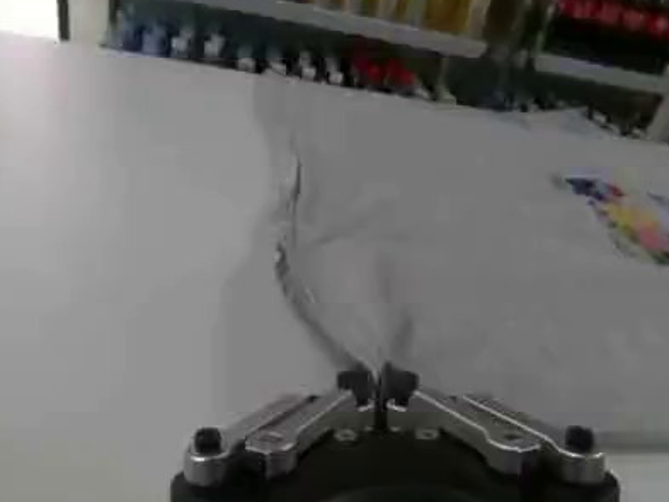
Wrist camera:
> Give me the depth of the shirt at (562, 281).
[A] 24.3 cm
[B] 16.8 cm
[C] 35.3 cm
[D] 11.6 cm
C
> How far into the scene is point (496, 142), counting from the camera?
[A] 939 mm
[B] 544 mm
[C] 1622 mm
B
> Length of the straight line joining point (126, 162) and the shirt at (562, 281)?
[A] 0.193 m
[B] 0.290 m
B
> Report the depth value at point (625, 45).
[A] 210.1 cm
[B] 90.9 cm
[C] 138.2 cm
C
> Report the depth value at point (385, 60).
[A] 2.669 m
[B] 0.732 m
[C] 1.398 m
C
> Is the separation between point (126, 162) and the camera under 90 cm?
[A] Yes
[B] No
A
